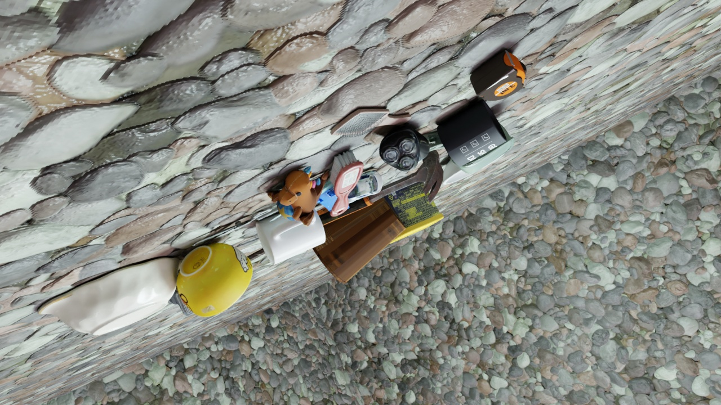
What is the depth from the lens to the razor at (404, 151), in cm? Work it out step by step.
Edge pixels: (387, 164), (419, 132)
Real size across the view ~ 6.2 cm
Size in pixels = sqrt((419 - 387)**2 + (164 - 132)**2) = 45 px
Focal length ~ 520 px
Depth = focal length * real size / size in pixels = 520 * 6.2 / 45 = 71.6 cm
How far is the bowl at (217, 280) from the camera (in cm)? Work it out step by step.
Edge pixels: (176, 280), (251, 280)
Real size across the view ~ 11.5 cm
Size in pixels = 251 - 176 = 75 px
Depth = focal length * real size / size in pixels = 520 * 11.5 / 75 = 79.7 cm
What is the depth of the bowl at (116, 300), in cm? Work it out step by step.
Edge pixels: (44, 314), (176, 258)
Real size across the view ~ 21.7 cm
Size in pixels = sqrt((176 - 44)**2 + (314 - 258)**2) = 143 px
Depth = focal length * real size / size in pixels = 520 * 21.7 / 143 = 78.9 cm
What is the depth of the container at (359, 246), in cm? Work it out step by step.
Edge pixels: (323, 264), (389, 205)
Real size across the view ~ 18.1 cm
Size in pixels = sqrt((389 - 323)**2 + (264 - 205)**2) = 89 px
Depth = focal length * real size / size in pixels = 520 * 18.1 / 89 = 105.8 cm
